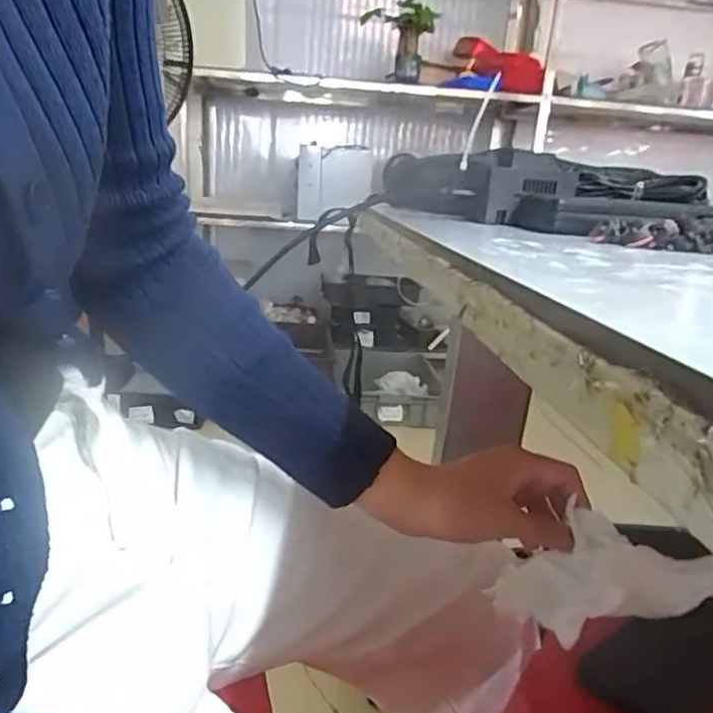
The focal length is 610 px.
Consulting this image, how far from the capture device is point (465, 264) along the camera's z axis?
0.283 meters

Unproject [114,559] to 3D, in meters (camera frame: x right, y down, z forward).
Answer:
(-0.119, 0.100, 0.285)

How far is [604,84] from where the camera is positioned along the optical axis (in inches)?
103.43

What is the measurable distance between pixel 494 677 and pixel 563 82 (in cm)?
249.7

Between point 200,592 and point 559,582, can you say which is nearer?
point 200,592

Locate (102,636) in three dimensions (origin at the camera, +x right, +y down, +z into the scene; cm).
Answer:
(-11.4, 12.5, 25.6)

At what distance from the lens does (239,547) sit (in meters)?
0.362

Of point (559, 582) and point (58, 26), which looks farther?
point (559, 582)

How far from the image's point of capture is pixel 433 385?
7.860 ft

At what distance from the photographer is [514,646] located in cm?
55.6

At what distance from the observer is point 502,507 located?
38.0 cm

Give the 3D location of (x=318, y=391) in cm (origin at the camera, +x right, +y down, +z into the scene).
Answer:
(-2.3, 2.3, 36.7)

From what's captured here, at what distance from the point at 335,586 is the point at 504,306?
27.6cm

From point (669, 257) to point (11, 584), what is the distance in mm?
392

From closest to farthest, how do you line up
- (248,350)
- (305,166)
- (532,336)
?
(532,336), (248,350), (305,166)

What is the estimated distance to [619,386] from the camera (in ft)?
0.441

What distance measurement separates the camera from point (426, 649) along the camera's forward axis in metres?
0.512

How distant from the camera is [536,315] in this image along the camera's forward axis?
0.190 meters

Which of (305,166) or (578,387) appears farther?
(305,166)

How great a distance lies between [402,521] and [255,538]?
0.312 feet

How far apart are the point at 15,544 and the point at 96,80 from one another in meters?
0.157

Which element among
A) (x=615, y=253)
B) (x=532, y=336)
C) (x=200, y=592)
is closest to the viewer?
(x=532, y=336)

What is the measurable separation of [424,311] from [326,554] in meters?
2.373
